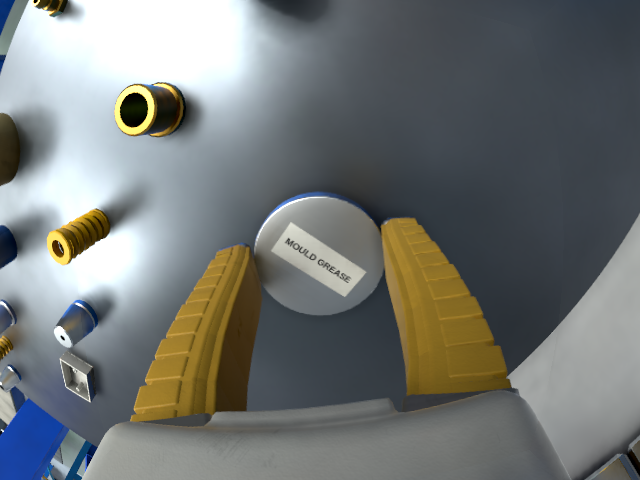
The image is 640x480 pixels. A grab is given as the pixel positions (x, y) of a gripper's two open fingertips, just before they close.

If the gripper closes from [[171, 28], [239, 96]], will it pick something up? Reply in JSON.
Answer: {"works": false, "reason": "misses"}

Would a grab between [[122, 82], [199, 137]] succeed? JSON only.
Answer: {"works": true}

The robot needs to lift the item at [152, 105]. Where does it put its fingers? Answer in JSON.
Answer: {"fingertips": [[157, 151], [163, 69]]}

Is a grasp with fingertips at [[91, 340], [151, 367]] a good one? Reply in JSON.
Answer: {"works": false, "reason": "finger_hits_object"}

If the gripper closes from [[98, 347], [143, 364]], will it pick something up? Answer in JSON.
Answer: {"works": false, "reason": "misses"}

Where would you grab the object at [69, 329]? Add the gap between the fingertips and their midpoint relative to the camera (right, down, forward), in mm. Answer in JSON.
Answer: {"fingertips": [[63, 295], [100, 338]], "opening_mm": 53, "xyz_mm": [-221, 72, 222]}

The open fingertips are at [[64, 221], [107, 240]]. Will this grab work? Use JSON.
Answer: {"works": true}

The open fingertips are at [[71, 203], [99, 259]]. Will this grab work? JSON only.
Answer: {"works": true}

